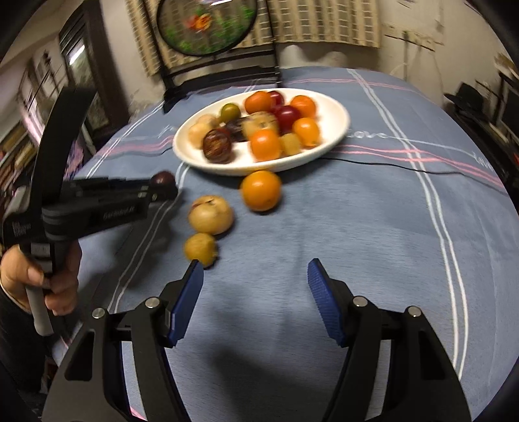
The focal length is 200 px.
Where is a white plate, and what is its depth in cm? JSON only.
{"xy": [332, 117], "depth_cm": 25.4}
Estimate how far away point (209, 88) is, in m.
0.55
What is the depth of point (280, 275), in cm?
14.6
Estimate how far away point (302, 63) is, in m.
0.88
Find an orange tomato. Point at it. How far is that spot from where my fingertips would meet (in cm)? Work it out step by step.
Where the fingertips would meet: at (258, 266), depth ≈ 12.9 cm
Orange tomato: at (260, 189), depth ≈ 17.2 cm
Forward = object depth − fingertip depth = 17.2 − 12.9 = 4.3 cm
Right of the fingertips ≈ 0.2 cm
Down from the fingertips ≈ -5.5 cm
Straight-line distance = √(forward² + right² + down²) = √(4.3² + 0.2² + (-5.5)²) = 7.0 cm
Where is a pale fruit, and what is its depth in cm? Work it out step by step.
Pixel: (211, 216)
Edge pixels: (190, 210), (233, 218)
Size in pixels = √((233 − 190)² + (218 − 210)²) = 44 px
Actual size ≈ 3.9 cm
Depth = focal length × actual size / size in pixels = 200 × 3.9 / 44 = 17.7 cm
